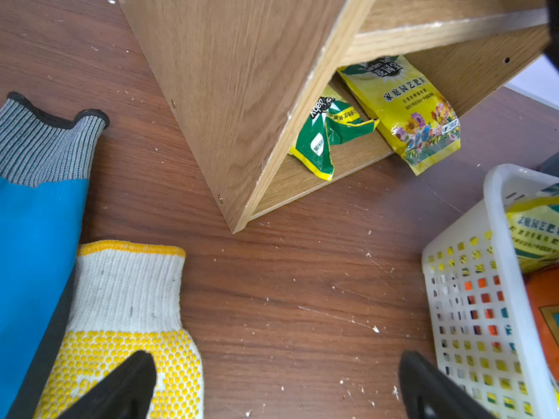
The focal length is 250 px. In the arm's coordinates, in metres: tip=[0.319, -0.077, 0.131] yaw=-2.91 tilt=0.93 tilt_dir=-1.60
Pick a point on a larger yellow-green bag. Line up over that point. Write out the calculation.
Larger yellow-green bag: at (397, 95)
Going straight down, the gripper lands at: (223, 337)
Gap right in the picture: about 0.169 m
Gap up in the picture: about 0.229 m
Picture right, in the arm's axes = (cos(yaw), sin(yaw)) = (cos(-2.91), sin(-2.91)) = (-0.973, -0.230)
Picture up, in the arm's axes = (-sin(yaw), cos(yaw)) = (0.230, -0.973)
Move = gap right * picture right + gap up * picture up = 0.169 * (-0.973, -0.230) + 0.229 * (0.230, -0.973) = (-0.112, -0.262) m
Target = tip + move = (0.319, -0.077) + (-0.112, -0.262) = (0.207, -0.339) m
Length of the move = sqrt((-0.112)^2 + (-0.262)^2) = 0.285 m
Lined up before moving (within 0.02 m)? 0.285 >= 0.02, so no
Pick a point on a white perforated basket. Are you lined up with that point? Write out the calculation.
White perforated basket: at (490, 356)
Going straight down, the gripper lands at: (223, 337)
Gap right in the picture: about 0.179 m
Gap up in the picture: about -0.012 m
Picture right, in the arm's axes = (cos(yaw), sin(yaw)) = (cos(-2.91), sin(-2.91)) = (-0.973, -0.230)
Picture up, in the arm's axes = (-sin(yaw), cos(yaw)) = (0.230, -0.973)
Move = gap right * picture right + gap up * picture up = 0.179 * (-0.973, -0.230) + (-0.012) * (0.230, -0.973) = (-0.177, -0.029) m
Target = tip + move = (0.319, -0.077) + (-0.177, -0.029) = (0.142, -0.106) m
Length of the move = sqrt((-0.177)^2 + (-0.029)^2) = 0.179 m
Lined up (within 0.02 m)? 0.179 >= 0.02, so no
